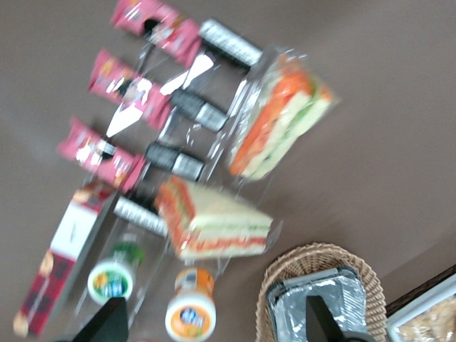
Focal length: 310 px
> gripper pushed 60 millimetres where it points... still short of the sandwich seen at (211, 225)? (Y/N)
Y
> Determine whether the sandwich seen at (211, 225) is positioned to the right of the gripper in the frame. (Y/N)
N
